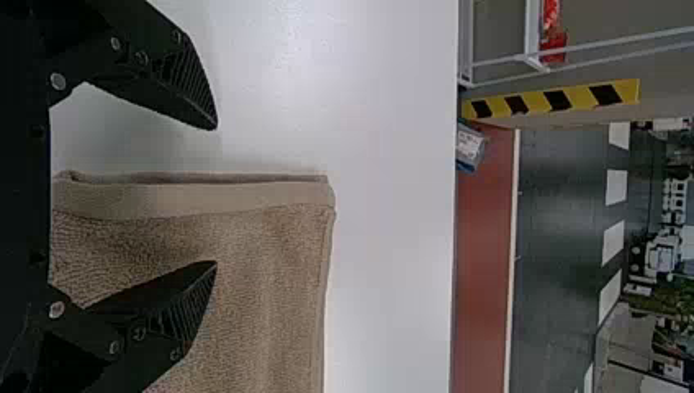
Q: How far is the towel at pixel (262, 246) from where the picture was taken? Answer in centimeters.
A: Around 23.0 cm.
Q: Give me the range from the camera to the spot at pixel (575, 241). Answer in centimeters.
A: About 414.2 cm.
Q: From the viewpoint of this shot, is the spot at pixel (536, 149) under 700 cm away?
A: Yes.
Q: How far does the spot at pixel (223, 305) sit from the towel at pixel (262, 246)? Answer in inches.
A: It's about 1.7 in.
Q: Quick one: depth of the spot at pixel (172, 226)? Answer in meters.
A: 0.188 m from the camera.
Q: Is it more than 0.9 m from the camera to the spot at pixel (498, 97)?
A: Yes.
